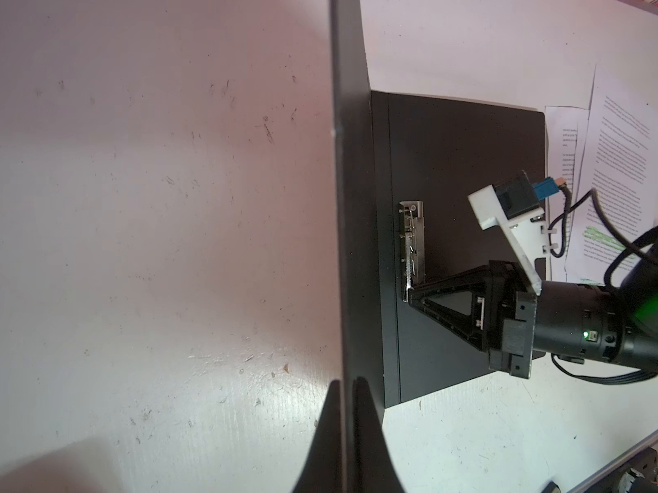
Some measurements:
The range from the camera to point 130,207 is 212 mm.
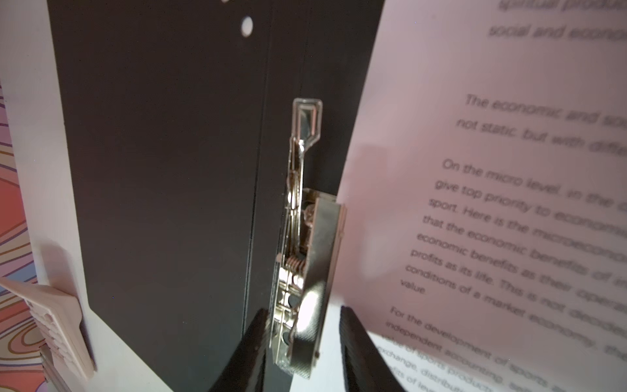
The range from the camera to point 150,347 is 210 mm.
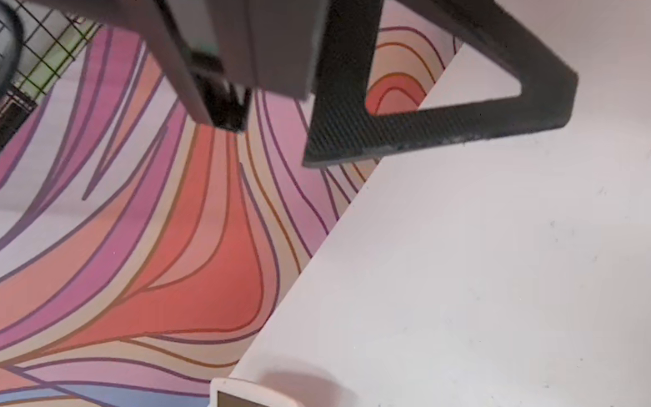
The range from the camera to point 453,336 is 381 mm.
